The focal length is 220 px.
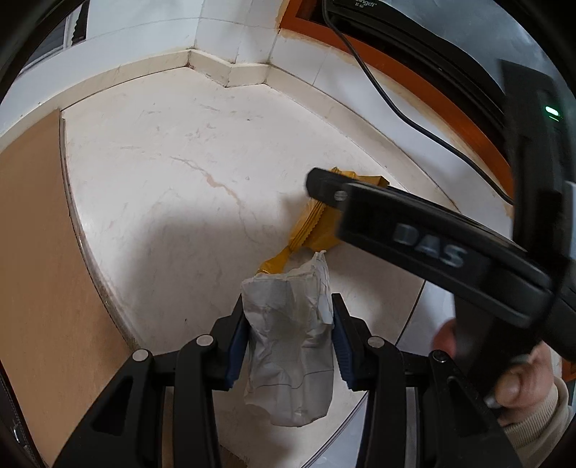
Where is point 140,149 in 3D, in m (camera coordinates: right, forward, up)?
(-0.145, 0.172, 0.093)

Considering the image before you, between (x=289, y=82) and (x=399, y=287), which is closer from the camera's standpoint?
(x=399, y=287)

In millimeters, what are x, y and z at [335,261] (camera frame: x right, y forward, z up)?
(39, 175, -15)

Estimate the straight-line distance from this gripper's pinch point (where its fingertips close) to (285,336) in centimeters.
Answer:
4.2

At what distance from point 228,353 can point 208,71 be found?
419mm

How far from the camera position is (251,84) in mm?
308

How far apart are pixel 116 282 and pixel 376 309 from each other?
193mm

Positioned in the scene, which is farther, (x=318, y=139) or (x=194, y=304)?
(x=318, y=139)

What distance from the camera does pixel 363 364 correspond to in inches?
2.62

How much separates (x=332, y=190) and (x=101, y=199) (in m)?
0.178

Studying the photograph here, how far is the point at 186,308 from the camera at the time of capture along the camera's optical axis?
4.81 inches

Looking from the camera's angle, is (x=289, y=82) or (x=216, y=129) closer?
(x=216, y=129)

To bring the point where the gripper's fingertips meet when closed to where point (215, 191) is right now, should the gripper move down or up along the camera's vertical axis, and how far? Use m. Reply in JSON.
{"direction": "up", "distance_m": 0.077}

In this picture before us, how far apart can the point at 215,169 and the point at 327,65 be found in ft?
0.775

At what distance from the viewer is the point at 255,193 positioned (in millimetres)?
184

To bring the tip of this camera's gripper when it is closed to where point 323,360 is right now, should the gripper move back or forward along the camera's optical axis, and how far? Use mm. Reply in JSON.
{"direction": "back", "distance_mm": 41}

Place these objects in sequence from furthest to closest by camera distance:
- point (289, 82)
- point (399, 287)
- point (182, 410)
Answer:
1. point (289, 82)
2. point (399, 287)
3. point (182, 410)

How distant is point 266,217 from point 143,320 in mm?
118

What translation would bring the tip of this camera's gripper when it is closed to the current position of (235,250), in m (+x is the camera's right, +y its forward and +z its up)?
(-0.035, 0.022, 0.030)

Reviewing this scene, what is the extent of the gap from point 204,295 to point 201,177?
0.102m

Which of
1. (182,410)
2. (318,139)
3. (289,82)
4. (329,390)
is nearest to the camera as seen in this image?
(182,410)

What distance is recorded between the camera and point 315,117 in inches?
11.72

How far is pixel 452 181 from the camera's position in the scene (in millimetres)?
221

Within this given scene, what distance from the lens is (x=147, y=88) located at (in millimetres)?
236

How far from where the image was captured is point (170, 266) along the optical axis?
0.432 feet

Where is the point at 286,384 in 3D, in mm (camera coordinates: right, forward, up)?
(0, 81, -60)

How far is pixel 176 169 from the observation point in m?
0.173
